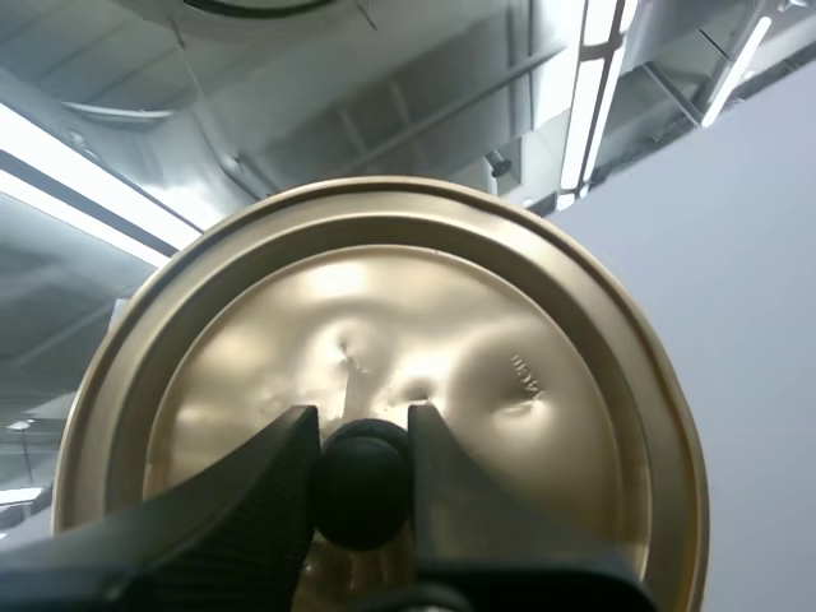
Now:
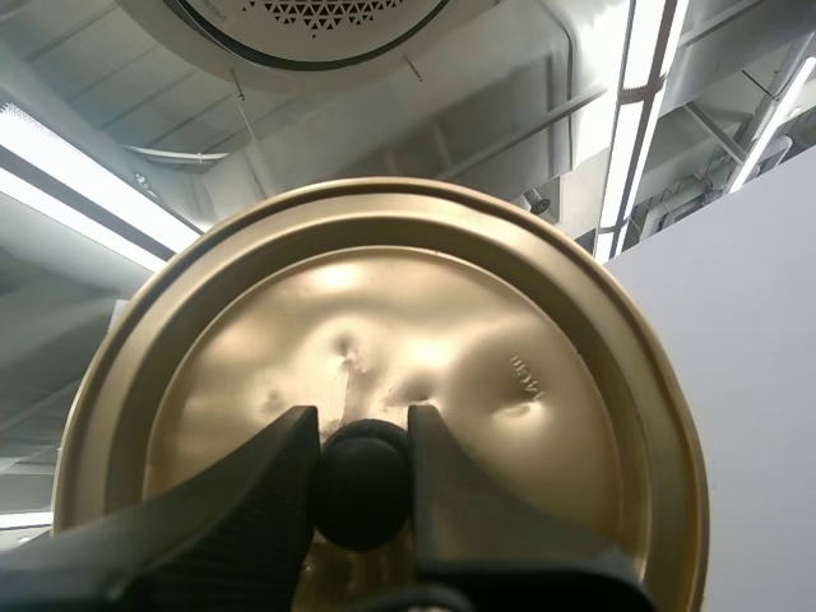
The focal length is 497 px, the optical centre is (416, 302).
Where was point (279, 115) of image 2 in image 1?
[226, 67]
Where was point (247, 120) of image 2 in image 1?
[191, 72]
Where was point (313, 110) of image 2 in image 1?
[262, 62]
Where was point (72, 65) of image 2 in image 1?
out of view
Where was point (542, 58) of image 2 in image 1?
[502, 10]
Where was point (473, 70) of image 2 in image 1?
[431, 23]
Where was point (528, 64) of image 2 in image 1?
[488, 17]
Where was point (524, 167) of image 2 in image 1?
[485, 127]
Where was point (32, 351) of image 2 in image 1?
out of view
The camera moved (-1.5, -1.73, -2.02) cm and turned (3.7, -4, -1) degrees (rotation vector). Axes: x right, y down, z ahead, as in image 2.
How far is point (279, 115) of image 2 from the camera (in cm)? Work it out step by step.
In image 1: (226, 67)
Lens distortion: small
With the camera's turn undone = (226, 67) rotated by (-3.7, 4, 1) degrees = (273, 107)
Disparity in y = 107 - 115 = -8 px, too small to triangulate
Depth ~ 143.3 cm
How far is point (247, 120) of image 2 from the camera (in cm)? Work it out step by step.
In image 1: (191, 72)
Lens distortion: small
With the camera's turn undone = (191, 72) rotated by (-3.7, 4, 1) degrees = (240, 112)
Disparity in y = 112 - 120 = -8 px, too small to triangulate
Depth ~ 141.0 cm
